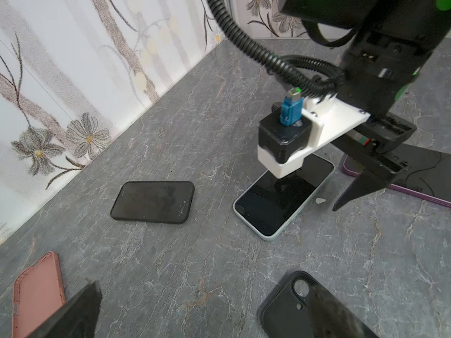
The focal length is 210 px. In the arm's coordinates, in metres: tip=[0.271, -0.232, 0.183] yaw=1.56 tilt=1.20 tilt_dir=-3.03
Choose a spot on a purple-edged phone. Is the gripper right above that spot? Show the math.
Purple-edged phone: at (450, 180)
Spot straight below the gripper: (251, 336)
Error right in the picture ≈ 0.259 m
Error up in the picture ≈ 0.130 m
Picture right, in the arm's axes = (cos(yaw), sin(yaw)) = (cos(1.56), sin(1.56)) = (0.011, 1.000)
Picture up, in the arm's axes = (-sin(yaw), cos(yaw)) = (-1.000, 0.011)
Move = error right × picture right + error up × picture up = 0.259 × (0.011, 1.000) + 0.130 × (-1.000, 0.011) = (-0.127, 0.260) m
Goal = tip + move = (0.271, -0.232) + (-0.127, 0.260) = (0.144, 0.028) m
Distance to move = √((-0.127)² + 0.260²) = 0.289 m
Lined up (within 0.02 m)? 0.289 ≥ 0.02, so no
